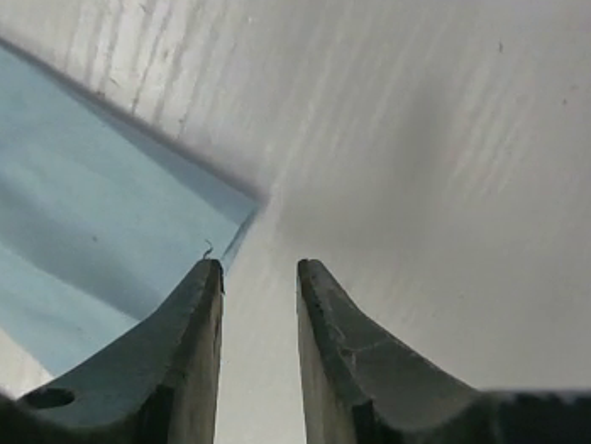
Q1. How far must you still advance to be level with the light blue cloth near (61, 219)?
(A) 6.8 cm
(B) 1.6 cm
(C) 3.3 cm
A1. C

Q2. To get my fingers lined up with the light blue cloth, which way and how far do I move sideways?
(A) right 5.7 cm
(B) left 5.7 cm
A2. B

